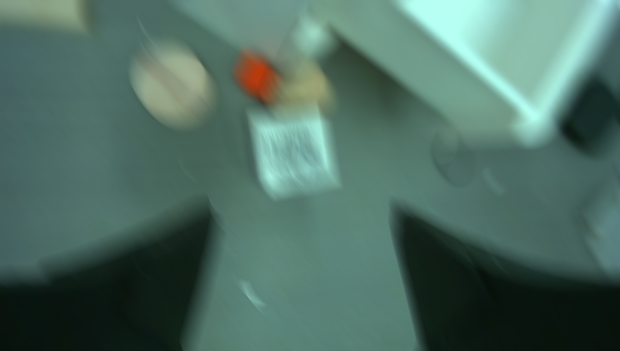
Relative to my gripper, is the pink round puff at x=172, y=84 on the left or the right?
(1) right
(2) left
(2) left
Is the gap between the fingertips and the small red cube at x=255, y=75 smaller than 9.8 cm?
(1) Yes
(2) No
(2) No
